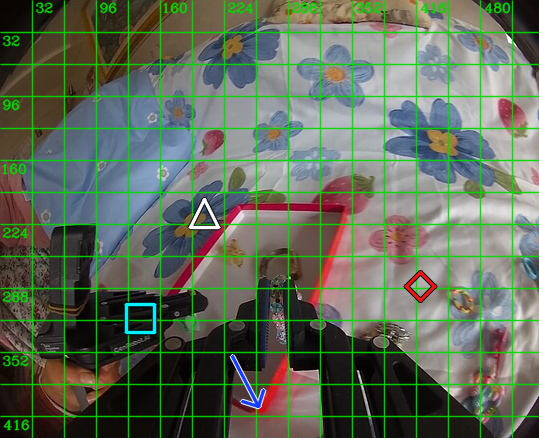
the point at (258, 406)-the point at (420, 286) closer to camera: point at (258, 406)
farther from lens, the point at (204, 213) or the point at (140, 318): point at (204, 213)
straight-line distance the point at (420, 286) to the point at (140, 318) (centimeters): 28.4
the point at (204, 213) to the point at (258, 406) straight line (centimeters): 40.5
